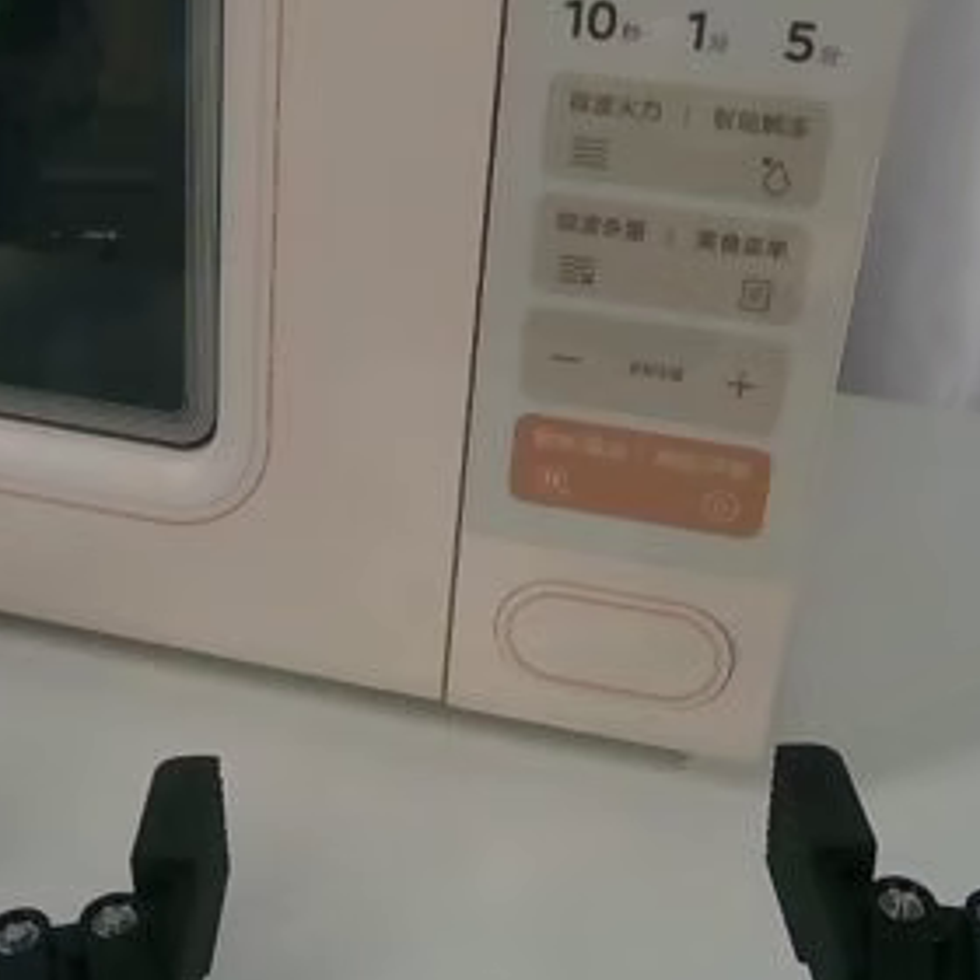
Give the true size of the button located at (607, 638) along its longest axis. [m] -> ~0.058m
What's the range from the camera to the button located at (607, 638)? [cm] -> ~33.5cm
